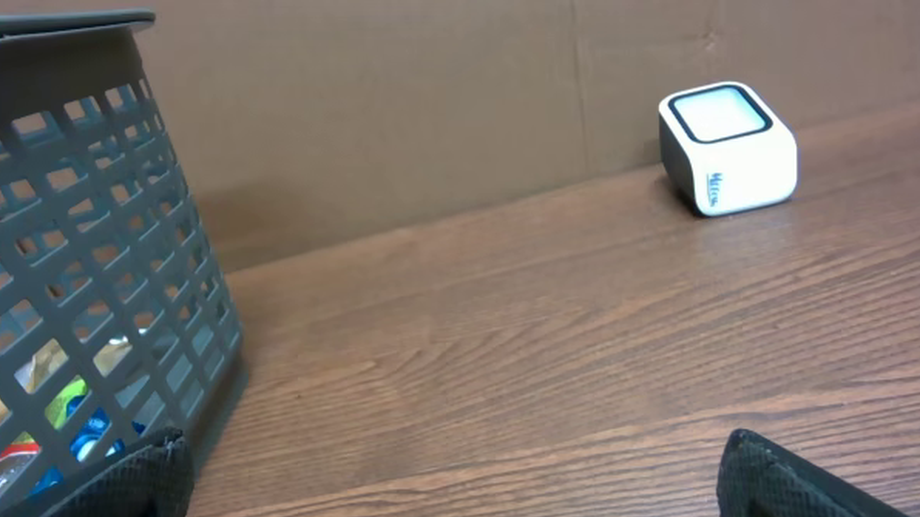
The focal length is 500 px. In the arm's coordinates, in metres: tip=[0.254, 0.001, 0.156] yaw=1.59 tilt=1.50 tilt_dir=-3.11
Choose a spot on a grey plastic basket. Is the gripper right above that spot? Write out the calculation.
Grey plastic basket: at (87, 272)
Where the gripper would land: below the picture
Offset right in the picture ≈ -0.198 m
Offset up in the picture ≈ 0.165 m
Picture right, in the arm's axes = (cos(yaw), sin(yaw)) = (cos(1.59), sin(1.59)) = (-0.019, 1.000)
Picture up, in the arm's axes = (-sin(yaw), cos(yaw)) = (-1.000, -0.019)
Move = offset right · picture right + offset up · picture up = -0.198 · (-0.019, 1.000) + 0.165 · (-1.000, -0.019) = (-0.161, -0.201) m
Target = tip + move = (0.254, 0.001) + (-0.161, -0.201) = (0.093, -0.200) m
Length of the move = √((-0.161)² + (-0.201)²) = 0.258 m
Lined up (within 0.02 m)? 0.258 ≥ 0.02, so no
